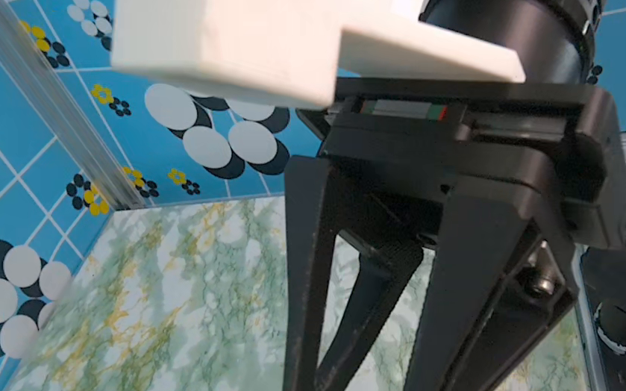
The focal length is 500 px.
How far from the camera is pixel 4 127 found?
0.78 metres

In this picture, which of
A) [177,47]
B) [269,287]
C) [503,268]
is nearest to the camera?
[177,47]

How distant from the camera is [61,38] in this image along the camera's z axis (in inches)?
30.76

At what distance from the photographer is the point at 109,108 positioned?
84.7 cm

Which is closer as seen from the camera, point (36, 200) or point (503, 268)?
point (503, 268)

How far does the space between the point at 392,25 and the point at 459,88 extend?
0.127ft

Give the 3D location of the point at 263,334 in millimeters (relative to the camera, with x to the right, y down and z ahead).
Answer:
(-55, 162, 629)

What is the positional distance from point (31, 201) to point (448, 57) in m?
0.81

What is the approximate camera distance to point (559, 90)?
0.383 feet

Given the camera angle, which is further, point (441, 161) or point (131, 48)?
point (441, 161)

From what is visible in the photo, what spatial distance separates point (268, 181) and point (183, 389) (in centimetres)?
37.0

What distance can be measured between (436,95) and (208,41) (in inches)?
2.94

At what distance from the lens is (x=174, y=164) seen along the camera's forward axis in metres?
0.90

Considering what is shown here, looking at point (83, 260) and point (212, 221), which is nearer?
point (212, 221)

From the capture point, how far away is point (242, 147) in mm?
846

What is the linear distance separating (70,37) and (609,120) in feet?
2.62

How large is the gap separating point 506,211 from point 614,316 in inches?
17.16

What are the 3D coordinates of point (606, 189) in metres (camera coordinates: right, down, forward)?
(0.076, -0.001, 0.118)

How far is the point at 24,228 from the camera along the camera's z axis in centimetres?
78.6

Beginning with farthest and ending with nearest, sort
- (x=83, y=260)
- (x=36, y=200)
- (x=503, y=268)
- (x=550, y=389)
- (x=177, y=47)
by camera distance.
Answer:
(x=83, y=260) > (x=36, y=200) > (x=550, y=389) > (x=503, y=268) > (x=177, y=47)

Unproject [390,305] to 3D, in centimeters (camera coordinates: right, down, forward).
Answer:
(3.0, 3.7, 17.7)

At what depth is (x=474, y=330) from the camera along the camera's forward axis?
0.376 feet

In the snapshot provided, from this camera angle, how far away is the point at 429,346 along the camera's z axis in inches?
4.66
